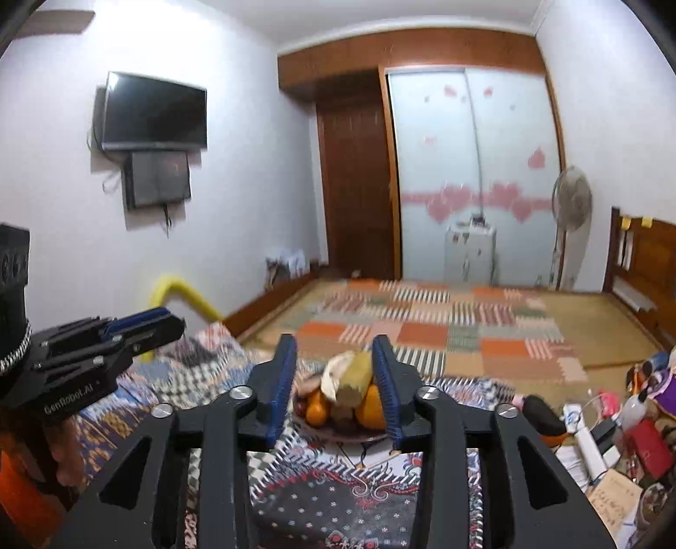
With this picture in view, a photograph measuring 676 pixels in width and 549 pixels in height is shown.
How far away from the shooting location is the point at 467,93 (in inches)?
64.10

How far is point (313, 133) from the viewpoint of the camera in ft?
9.193

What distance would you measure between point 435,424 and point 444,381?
1.368ft

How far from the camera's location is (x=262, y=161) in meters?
2.041

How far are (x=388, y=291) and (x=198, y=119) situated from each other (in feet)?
4.963

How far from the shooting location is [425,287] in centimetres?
138.5

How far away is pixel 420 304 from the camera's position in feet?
3.905

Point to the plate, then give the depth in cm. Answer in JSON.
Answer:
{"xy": [340, 435], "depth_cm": 30.7}

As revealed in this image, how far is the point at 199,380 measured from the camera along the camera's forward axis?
1.564ft

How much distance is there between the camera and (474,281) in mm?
1712

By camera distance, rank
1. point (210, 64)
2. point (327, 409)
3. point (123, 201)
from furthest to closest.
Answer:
1. point (210, 64)
2. point (123, 201)
3. point (327, 409)

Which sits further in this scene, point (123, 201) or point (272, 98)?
point (272, 98)

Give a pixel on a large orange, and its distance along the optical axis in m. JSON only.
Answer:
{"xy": [371, 406], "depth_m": 0.310}

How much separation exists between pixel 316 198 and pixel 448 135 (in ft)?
5.501

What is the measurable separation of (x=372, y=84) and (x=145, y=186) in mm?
2263

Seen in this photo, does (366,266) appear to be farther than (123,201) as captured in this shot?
Yes

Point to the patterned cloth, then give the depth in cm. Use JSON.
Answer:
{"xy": [322, 493], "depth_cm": 22.9}

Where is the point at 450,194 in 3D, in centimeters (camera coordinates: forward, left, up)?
(195.8, -91.1, 64.6)

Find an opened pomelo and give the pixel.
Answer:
(333,372)

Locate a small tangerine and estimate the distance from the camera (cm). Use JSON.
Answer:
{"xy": [317, 413], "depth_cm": 32.0}

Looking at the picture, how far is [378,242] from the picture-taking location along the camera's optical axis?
2.877m

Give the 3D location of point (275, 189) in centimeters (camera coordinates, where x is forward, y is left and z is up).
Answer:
(225.6, 55.1, 76.3)
